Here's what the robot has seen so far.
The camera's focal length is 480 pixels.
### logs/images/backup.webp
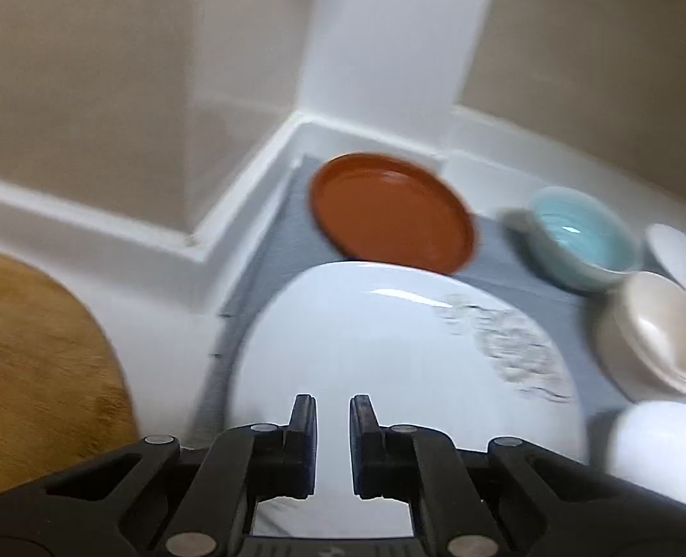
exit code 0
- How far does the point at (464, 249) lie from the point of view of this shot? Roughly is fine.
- I'd estimate 36 centimetres.
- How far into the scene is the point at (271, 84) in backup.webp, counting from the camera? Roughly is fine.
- The point at (271, 84) in backup.webp sits about 35 centimetres away.
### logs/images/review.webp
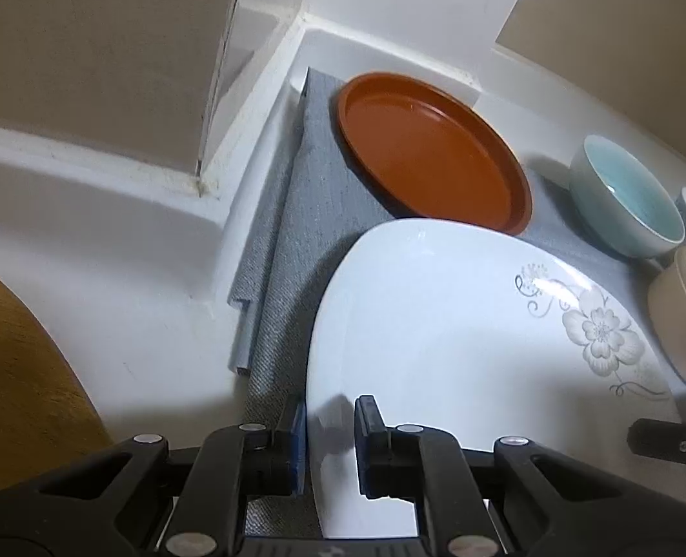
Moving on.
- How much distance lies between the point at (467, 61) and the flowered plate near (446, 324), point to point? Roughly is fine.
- Somewhere around 23 centimetres.
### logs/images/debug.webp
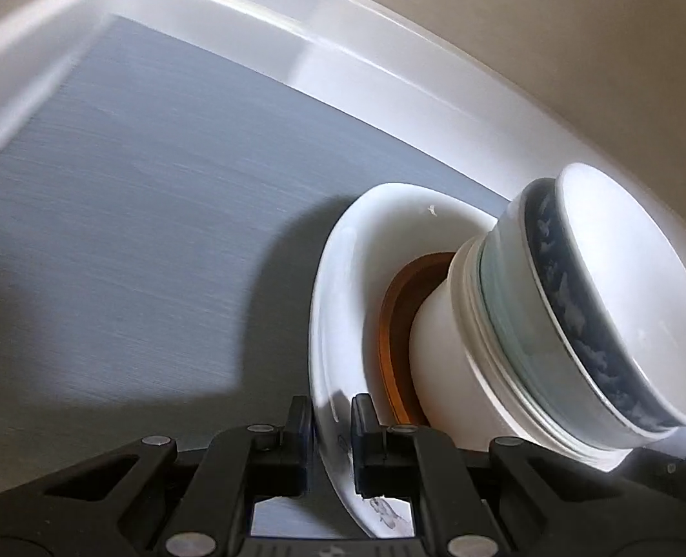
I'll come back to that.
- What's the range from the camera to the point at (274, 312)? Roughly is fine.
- It's 21 centimetres away.
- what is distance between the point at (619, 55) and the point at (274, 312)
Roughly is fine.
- It's about 43 centimetres.
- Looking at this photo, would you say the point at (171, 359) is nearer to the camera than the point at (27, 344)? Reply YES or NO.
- NO.
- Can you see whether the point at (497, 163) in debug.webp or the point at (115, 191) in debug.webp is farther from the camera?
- The point at (497, 163) in debug.webp is more distant.
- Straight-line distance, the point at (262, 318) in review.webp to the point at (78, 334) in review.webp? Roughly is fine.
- 8 centimetres
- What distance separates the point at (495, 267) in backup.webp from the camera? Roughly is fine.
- Somewhere near 36 centimetres.
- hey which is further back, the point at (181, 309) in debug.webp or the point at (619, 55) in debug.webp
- The point at (619, 55) in debug.webp, it's more distant.
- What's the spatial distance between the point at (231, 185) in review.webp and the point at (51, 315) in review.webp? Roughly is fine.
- They're about 9 centimetres apart.
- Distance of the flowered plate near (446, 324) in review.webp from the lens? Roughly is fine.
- That's 21 centimetres.
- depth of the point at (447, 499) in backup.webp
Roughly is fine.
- Its depth is about 7 centimetres.
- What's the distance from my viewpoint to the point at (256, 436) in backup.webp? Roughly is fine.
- Estimated at 10 centimetres.
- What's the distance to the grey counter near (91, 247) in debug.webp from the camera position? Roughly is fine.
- It's about 18 centimetres away.
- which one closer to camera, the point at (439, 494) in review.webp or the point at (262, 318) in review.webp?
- The closer one is the point at (439, 494) in review.webp.
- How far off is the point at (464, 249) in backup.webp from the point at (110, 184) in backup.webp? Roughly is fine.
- It's about 26 centimetres.
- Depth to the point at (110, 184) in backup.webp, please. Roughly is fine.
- Estimated at 30 centimetres.
